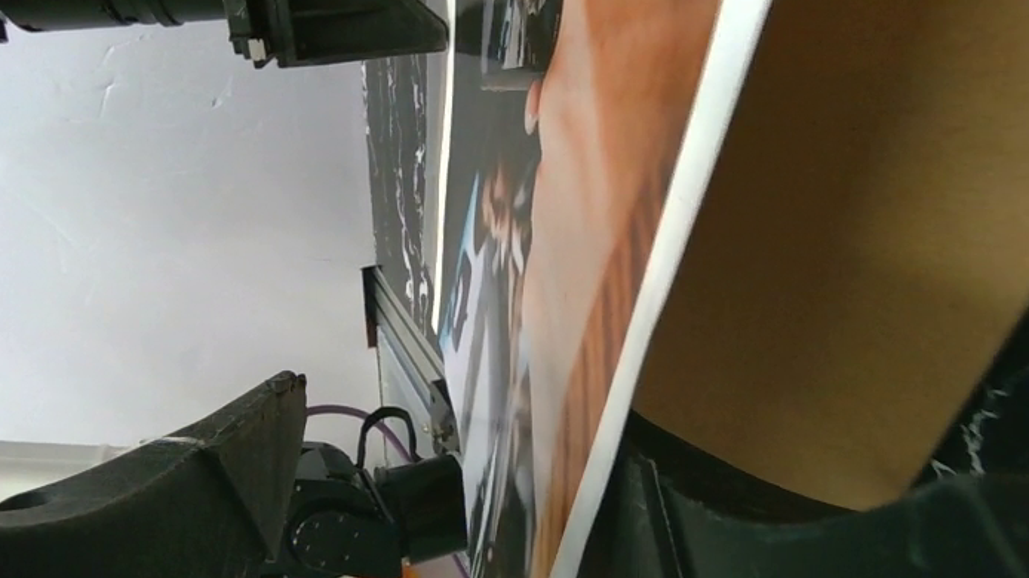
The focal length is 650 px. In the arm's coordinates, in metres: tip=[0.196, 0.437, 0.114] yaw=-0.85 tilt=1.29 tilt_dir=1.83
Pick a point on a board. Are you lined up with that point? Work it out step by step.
Board: pixel (869, 215)
Spot straight below the gripper: (739, 331)
Offset right in the picture ≈ 0.028 m
Offset up in the picture ≈ 0.041 m
Picture right, in the arm's axes = (cos(yaw), sin(yaw)) = (cos(-0.85), sin(-0.85)) = (0.660, -0.751)
Picture up, in the arm's axes = (-sin(yaw), cos(yaw)) = (0.751, 0.660)
Move = offset right × picture right + offset up × picture up = 0.028 × (0.660, -0.751) + 0.041 × (0.751, 0.660) = (0.049, 0.006) m
New position = tip + move = (0.196, 0.437) + (0.049, 0.006) = (0.245, 0.443) m
Distance to move = √(0.049² + 0.006²) = 0.049 m
Lined up (within 0.02 m)? 0.049 ≥ 0.02, so no
